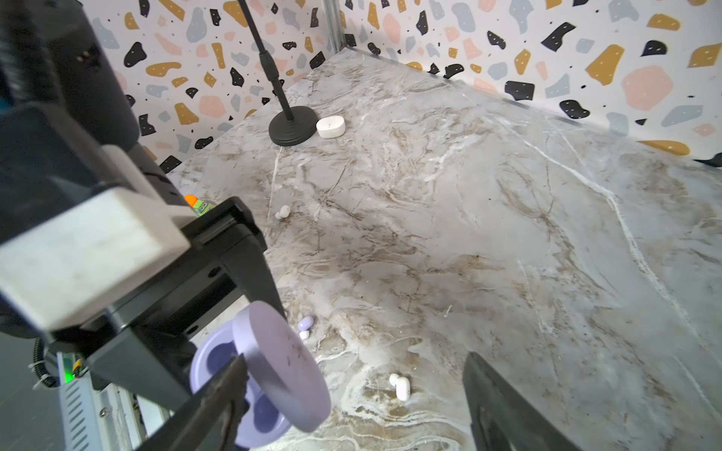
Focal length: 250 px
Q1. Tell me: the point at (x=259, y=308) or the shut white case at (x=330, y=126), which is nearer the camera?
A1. point at (x=259, y=308)

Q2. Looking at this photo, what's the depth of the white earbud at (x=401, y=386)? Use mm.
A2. 277

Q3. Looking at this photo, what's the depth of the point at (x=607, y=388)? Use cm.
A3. 26

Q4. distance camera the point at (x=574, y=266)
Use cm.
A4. 32

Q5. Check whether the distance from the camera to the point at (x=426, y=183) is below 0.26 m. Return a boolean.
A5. False

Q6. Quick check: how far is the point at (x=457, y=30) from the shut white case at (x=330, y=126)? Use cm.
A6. 33

